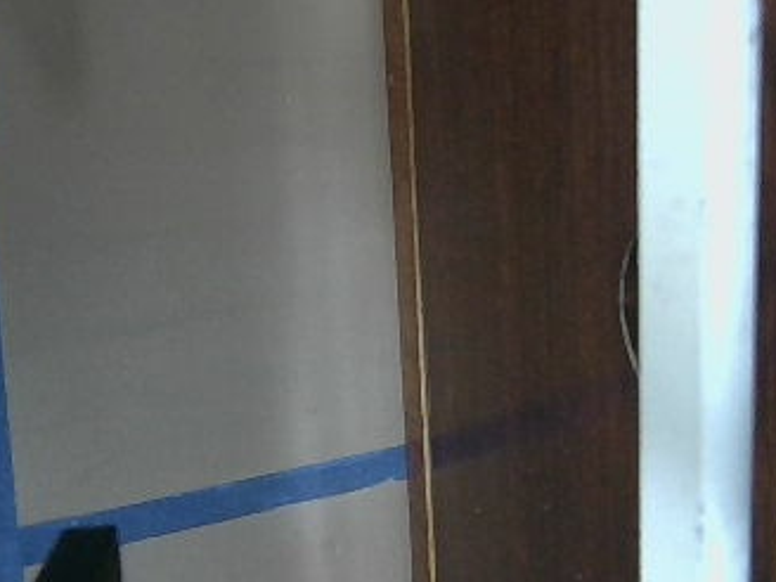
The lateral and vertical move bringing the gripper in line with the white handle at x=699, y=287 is 0.027 m to the right and 0.045 m up.
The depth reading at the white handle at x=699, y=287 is 0.126 m.
